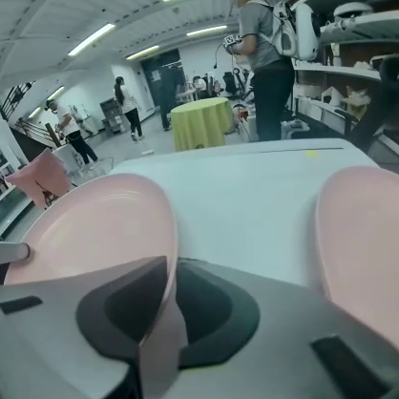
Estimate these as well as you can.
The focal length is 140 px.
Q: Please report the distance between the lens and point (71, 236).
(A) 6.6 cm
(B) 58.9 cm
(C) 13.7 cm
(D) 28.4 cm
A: (C) 13.7 cm
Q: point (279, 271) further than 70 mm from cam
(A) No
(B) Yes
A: (B) Yes
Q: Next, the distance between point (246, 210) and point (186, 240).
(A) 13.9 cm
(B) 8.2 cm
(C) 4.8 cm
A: (B) 8.2 cm
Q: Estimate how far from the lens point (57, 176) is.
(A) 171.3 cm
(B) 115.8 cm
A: (B) 115.8 cm
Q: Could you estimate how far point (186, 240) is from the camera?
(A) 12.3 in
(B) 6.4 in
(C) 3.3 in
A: (B) 6.4 in
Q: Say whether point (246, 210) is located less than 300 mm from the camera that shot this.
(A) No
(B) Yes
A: (B) Yes
